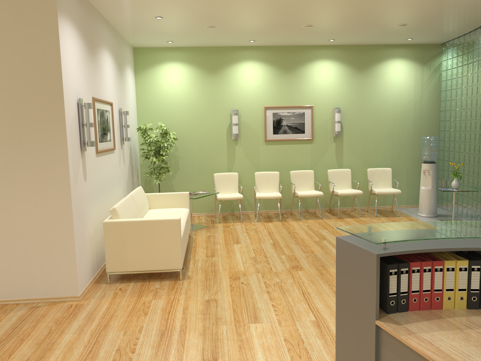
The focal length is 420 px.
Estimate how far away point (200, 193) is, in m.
7.483
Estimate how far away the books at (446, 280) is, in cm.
244.1
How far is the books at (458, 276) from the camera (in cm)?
243.8
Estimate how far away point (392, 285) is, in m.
2.387
